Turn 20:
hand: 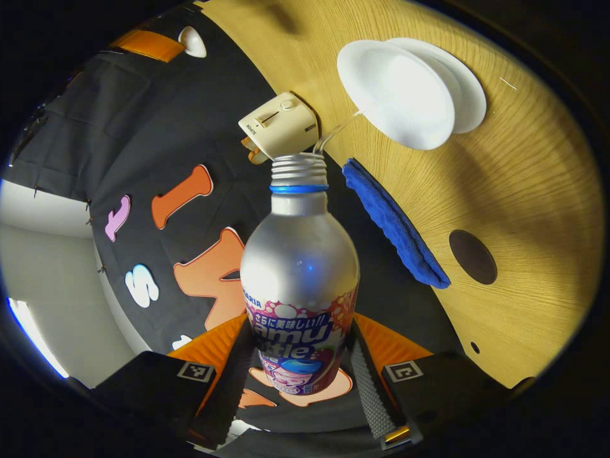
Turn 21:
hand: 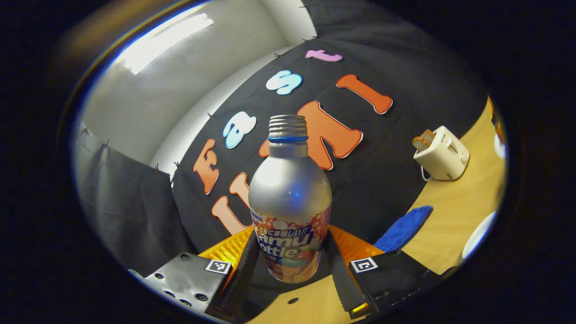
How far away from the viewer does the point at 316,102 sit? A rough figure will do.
60 centimetres
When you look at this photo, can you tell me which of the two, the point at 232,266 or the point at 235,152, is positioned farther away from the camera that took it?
The point at 235,152
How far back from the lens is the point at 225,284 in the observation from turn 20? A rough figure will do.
54 centimetres
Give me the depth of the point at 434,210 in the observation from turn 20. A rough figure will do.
23 centimetres
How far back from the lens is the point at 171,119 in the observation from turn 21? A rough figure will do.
143 centimetres
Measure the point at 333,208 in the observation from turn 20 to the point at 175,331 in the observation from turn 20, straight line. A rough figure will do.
79 centimetres
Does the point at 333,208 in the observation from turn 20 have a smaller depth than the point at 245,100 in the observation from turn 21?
Yes
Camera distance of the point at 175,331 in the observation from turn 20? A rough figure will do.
59 centimetres
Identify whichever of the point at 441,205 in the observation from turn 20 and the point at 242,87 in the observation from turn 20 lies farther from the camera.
The point at 242,87 in the observation from turn 20
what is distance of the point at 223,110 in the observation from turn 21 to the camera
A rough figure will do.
96 centimetres
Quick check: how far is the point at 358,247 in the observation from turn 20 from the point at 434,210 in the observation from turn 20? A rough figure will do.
30 centimetres
